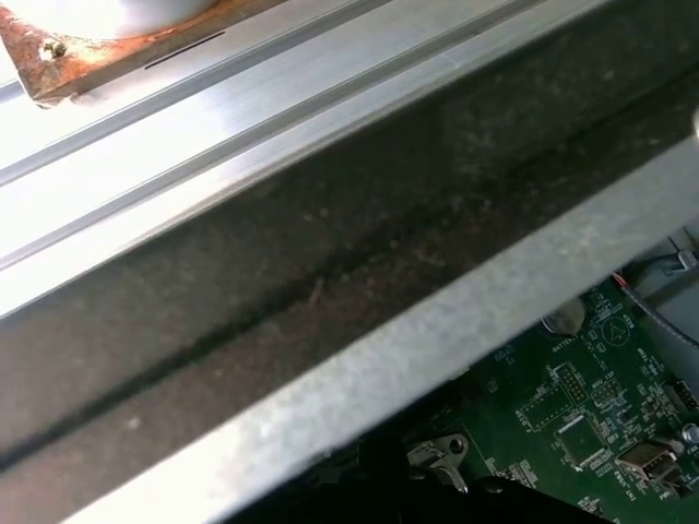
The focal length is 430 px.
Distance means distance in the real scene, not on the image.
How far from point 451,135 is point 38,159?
234 millimetres

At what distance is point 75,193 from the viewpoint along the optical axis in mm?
200

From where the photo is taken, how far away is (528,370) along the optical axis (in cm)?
17.9

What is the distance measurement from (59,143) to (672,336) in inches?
11.58

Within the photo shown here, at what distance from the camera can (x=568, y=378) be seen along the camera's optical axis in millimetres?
179

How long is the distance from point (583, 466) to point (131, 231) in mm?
220

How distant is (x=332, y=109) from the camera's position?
215 mm

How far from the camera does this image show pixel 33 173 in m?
0.20

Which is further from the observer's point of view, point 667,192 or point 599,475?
point 599,475

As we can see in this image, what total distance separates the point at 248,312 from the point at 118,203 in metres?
0.20

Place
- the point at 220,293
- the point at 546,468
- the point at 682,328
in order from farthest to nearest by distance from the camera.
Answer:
the point at 682,328 → the point at 546,468 → the point at 220,293

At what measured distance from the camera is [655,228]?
33mm

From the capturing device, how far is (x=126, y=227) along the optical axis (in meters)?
0.20

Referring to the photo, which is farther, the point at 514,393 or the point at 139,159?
the point at 139,159

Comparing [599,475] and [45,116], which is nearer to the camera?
[599,475]

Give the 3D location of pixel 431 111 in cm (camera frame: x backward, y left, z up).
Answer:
(-3.1, -0.6, 1.1)

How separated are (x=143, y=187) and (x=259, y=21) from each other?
104mm

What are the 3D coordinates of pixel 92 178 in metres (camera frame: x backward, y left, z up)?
(-0.202, 0.121, 0.042)

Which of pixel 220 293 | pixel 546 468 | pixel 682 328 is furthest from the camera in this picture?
pixel 682 328

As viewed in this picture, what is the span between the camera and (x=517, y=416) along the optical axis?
0.574 feet

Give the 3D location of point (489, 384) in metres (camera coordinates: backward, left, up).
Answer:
(-0.177, -0.057, -0.048)

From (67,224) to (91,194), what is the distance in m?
0.02

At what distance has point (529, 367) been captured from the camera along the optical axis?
0.587 feet
